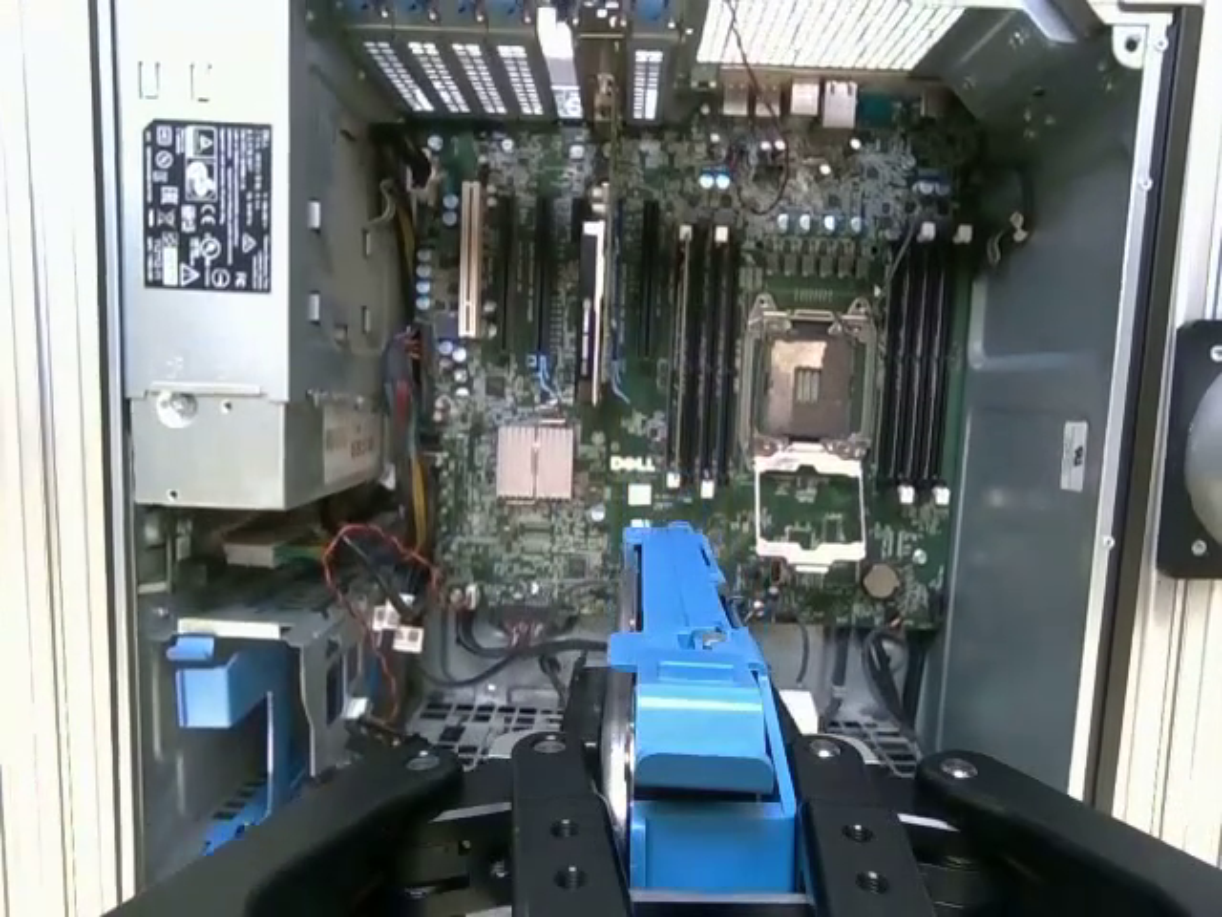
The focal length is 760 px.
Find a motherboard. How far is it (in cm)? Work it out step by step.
Location: (701, 323)
Endpoints: (431, 359), (962, 366)
Size in the image = sqrt((962 - 431)^2 + (366 - 359)^2) = 531 px
Real size: about 31.4 cm
Depth = focal length * real size / size in the image = 760 * 31.4 / 531 = 44.9 cm
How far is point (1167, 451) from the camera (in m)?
0.47
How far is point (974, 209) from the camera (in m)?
0.43
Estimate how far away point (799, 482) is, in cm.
45.4
